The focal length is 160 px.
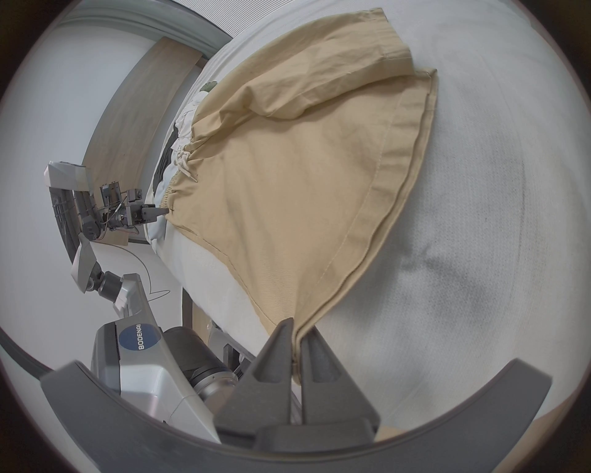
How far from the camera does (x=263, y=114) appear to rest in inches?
6.40

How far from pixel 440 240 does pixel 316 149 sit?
120 millimetres

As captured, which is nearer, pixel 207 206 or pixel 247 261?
pixel 247 261

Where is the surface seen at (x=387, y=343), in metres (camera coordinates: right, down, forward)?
(0.065, 0.073, 0.088)

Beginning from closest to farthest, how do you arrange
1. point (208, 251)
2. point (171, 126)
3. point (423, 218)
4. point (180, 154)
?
point (423, 218) < point (208, 251) < point (180, 154) < point (171, 126)

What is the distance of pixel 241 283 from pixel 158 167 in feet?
2.149

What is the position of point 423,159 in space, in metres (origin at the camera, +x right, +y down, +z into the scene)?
(0.086, -0.052, 0.082)

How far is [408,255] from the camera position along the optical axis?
88 millimetres

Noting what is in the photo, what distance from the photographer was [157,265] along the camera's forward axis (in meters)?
0.866

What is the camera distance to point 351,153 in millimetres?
112

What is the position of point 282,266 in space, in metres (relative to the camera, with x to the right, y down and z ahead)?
(-0.011, 0.026, 0.143)

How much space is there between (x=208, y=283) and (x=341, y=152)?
0.816 ft

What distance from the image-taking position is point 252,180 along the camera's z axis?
0.175m

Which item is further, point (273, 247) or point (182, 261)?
point (182, 261)

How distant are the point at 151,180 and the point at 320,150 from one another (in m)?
1.010

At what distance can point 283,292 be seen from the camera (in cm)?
14.0

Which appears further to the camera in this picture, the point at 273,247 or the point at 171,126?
the point at 171,126

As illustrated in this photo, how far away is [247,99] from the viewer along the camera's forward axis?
0.161 m

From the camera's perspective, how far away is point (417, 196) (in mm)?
86

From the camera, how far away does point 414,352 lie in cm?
7.7

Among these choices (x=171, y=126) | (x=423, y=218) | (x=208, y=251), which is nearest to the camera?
(x=423, y=218)

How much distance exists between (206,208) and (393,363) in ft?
0.968

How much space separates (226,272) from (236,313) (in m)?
0.053
